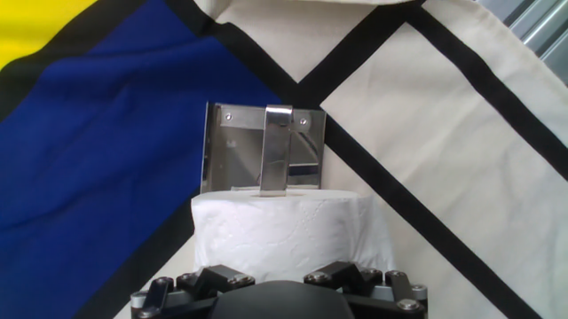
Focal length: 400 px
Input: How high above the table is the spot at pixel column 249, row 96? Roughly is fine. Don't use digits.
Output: zero inches
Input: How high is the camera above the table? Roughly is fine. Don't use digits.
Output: fourteen inches
